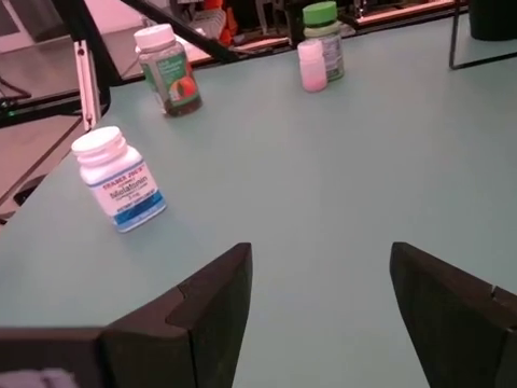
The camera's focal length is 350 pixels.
Query: Need to know how long the small white bottle at (114,171) is before moving on. Use millimeters. Roughly is fine.
Result: 87 mm
Query: Is the small white bottle at (114,171) small enough across to fit a 70 mm opening?
Result: yes
